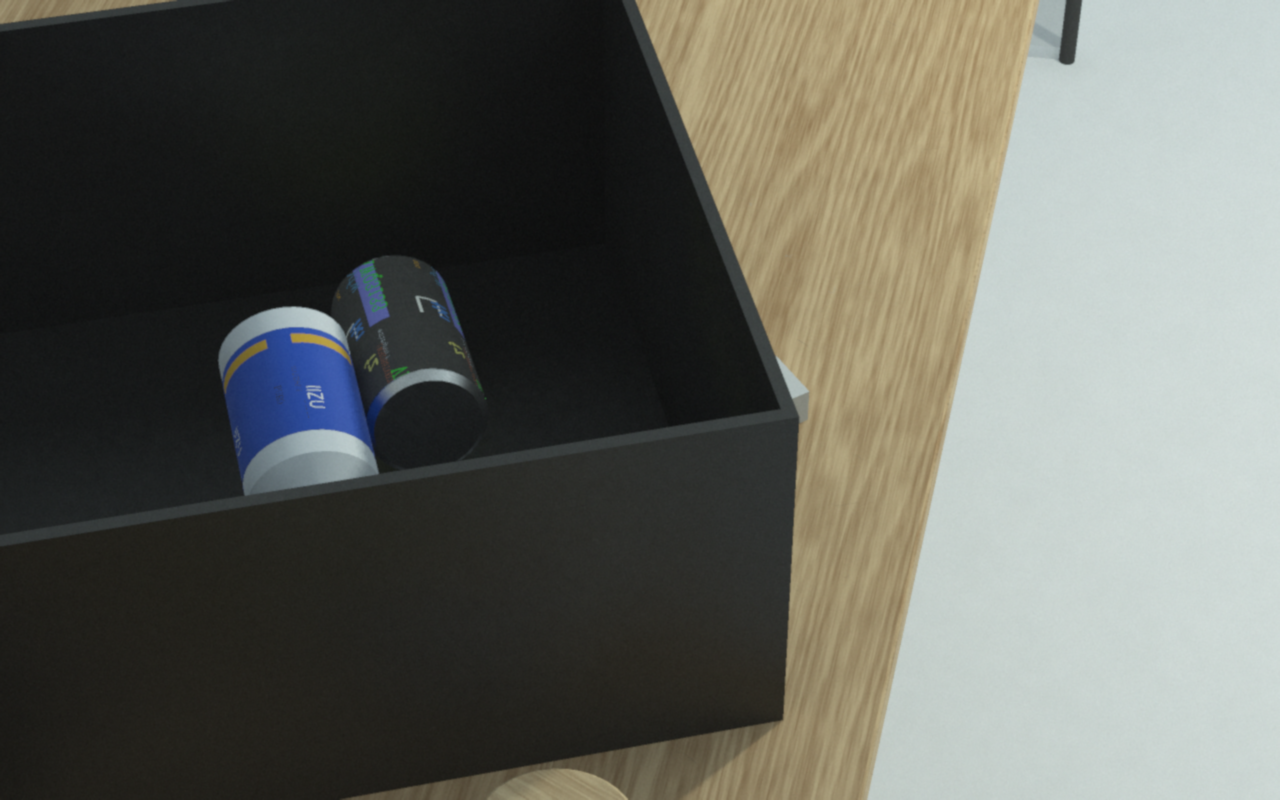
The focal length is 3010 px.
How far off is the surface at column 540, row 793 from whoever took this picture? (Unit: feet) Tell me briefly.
Maybe 4.7 feet.
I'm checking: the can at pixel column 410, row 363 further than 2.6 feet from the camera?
Yes
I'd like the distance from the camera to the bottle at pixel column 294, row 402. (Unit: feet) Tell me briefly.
5.0 feet or so.
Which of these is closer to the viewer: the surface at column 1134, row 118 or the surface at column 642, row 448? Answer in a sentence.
The closer one is the surface at column 642, row 448.
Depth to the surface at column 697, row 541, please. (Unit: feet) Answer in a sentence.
I'd estimate 4.8 feet.
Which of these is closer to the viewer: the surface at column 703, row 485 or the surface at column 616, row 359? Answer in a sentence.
The surface at column 703, row 485 sits closer.
